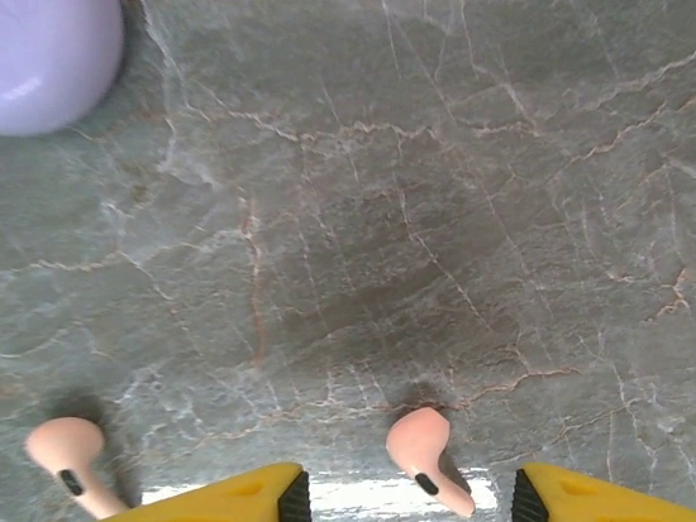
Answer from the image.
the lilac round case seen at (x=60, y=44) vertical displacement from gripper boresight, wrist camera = 3.0 in up
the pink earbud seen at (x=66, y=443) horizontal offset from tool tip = 3.3 in left
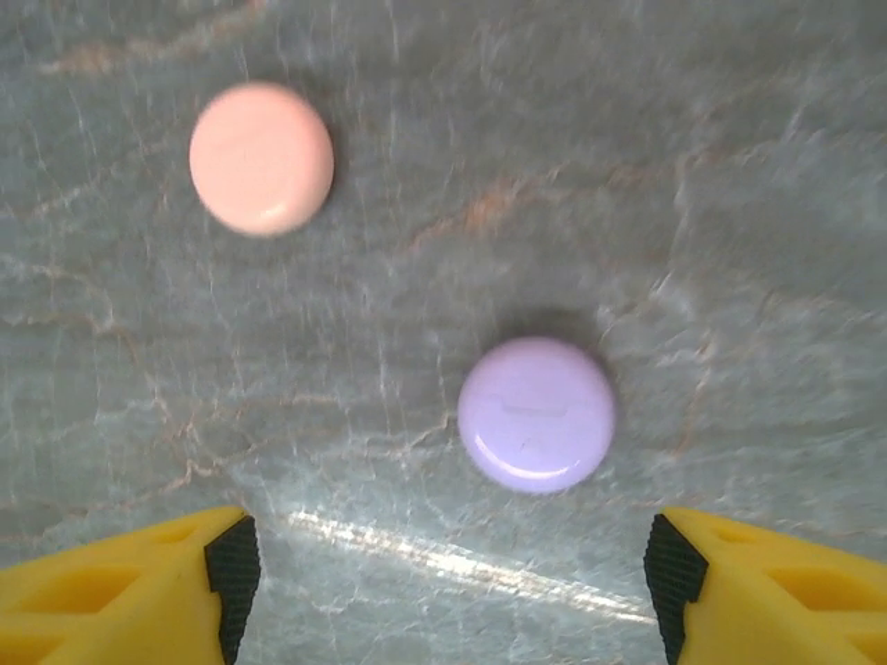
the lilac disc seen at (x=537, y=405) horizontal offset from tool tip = 1.0 in right
